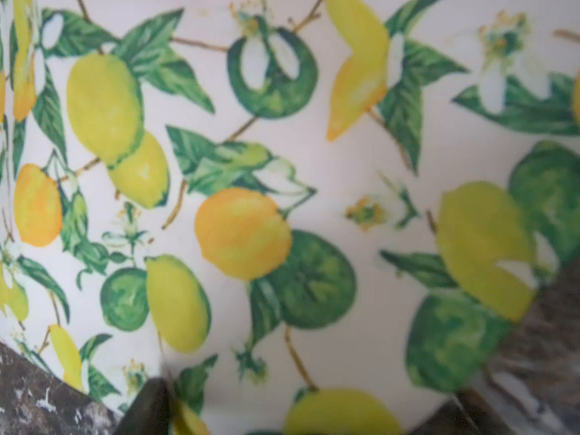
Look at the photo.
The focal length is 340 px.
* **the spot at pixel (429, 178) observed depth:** 8 centimeters
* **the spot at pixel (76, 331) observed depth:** 10 centimeters
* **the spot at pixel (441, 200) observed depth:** 8 centimeters
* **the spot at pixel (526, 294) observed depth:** 8 centimeters
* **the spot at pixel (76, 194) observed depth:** 8 centimeters
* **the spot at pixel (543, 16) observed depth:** 7 centimeters
